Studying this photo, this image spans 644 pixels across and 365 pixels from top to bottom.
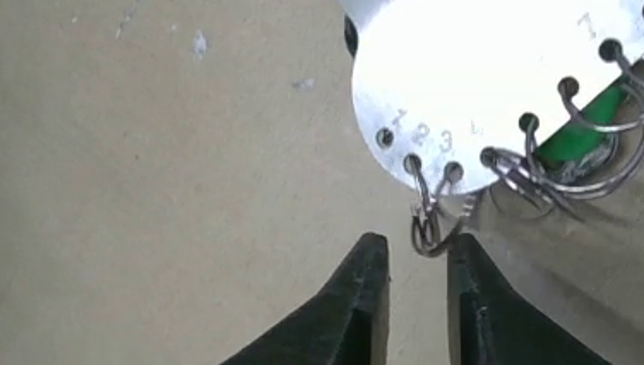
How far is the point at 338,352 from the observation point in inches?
3.40

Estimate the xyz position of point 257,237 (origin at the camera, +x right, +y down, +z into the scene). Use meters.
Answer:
(-0.017, 0.015, 0.207)

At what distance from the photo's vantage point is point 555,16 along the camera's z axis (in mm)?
130

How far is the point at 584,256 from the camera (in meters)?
0.15

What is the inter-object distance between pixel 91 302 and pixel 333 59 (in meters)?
0.13

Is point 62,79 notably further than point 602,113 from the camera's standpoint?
Yes

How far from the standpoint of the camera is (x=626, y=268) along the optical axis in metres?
0.14

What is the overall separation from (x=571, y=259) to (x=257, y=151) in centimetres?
8.8

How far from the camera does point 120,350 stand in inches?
10.10

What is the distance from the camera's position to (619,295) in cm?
14.7

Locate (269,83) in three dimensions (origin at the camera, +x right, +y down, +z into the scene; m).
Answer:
(-0.013, -0.026, 0.194)

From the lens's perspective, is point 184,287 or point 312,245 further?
point 184,287

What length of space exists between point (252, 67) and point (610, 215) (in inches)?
3.89

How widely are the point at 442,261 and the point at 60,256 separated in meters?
0.15

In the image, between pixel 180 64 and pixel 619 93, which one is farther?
pixel 180 64

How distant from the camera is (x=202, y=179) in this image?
0.710ft

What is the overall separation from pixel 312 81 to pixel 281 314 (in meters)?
0.07

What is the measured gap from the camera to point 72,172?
0.25 m

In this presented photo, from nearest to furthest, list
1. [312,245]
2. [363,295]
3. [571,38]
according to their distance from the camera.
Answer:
[363,295], [571,38], [312,245]

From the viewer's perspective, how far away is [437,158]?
147mm

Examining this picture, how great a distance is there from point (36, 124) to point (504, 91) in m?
0.18

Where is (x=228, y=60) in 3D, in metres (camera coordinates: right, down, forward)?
(-0.024, -0.032, 0.201)

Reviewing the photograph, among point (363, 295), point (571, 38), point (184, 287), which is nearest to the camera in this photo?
point (363, 295)
